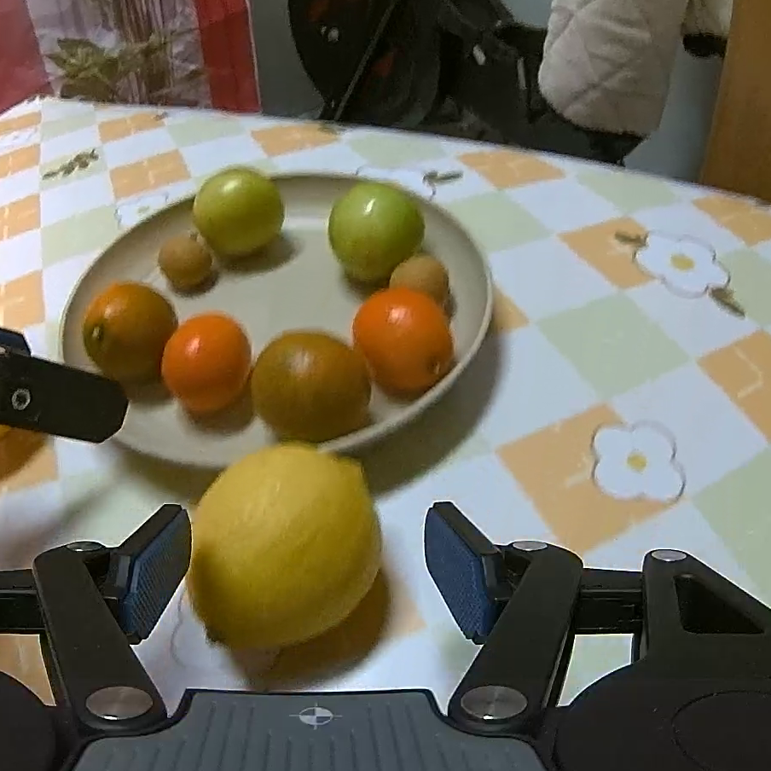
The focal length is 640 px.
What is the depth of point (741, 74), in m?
0.409
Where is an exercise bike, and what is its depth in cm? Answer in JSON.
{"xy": [405, 38], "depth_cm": 110.3}
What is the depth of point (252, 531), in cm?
17.0
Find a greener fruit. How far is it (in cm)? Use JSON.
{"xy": [377, 219], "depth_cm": 28.4}
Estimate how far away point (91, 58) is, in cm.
94.4
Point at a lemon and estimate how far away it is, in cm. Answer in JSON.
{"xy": [286, 527], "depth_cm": 16.9}
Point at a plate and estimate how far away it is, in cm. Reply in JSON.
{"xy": [296, 285], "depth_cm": 31.7}
